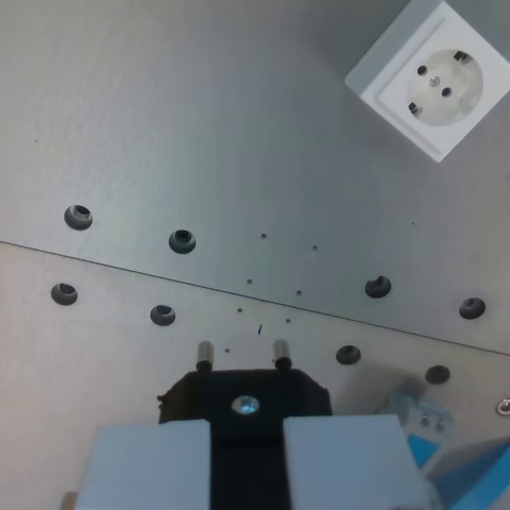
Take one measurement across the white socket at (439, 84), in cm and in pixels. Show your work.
True size ≈ 7.2 cm
Edges: (384, 33), (478, 120)
Apparent size = √((478 − 384)² + (120 − 33)²) = 128 px
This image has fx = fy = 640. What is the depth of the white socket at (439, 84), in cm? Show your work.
Distance = focal length × true size / apparent size = 640 × 7.2 / 128 = 36.0 cm
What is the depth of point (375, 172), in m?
0.409
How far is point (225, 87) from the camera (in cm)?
38.6
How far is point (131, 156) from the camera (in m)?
0.407
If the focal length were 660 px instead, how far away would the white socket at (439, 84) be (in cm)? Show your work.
Distance = focal length × true size / apparent size = 660 × 7.2 / 128 = 37.1 cm
